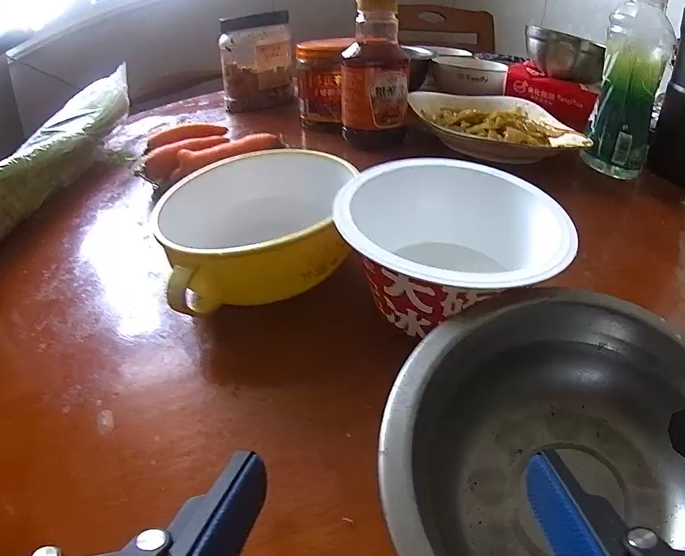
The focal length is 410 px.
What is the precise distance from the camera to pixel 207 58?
115.9 centimetres

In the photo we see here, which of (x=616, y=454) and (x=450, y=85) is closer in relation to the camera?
(x=616, y=454)

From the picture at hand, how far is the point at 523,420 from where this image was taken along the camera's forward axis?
14.2 centimetres

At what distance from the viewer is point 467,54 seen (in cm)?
58.5

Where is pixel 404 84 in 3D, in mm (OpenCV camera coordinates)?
(49, -178, 338)

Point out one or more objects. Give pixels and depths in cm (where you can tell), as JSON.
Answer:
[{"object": "red paper bowl", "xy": [457, 241], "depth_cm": 22.8}, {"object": "steel bowl", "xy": [537, 447]}, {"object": "sauce bottle", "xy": [377, 75], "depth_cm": 32.5}, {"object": "handle", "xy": [178, 288], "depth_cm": 17.2}]

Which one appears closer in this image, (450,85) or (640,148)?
(640,148)

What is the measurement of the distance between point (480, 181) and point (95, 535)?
9.81 inches

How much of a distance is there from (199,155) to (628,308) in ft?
1.061

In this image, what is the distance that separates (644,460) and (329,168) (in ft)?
0.732

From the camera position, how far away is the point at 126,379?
7.00 inches

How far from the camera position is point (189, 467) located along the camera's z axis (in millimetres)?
141

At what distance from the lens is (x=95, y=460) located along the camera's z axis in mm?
143

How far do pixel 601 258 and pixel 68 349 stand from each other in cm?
34.0

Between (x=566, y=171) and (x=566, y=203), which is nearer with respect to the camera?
(x=566, y=203)

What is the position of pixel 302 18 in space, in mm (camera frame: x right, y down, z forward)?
(-164, -881, 1176)

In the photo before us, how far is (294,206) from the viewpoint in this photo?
0.248 m

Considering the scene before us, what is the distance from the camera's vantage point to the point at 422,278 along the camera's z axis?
13.8 cm
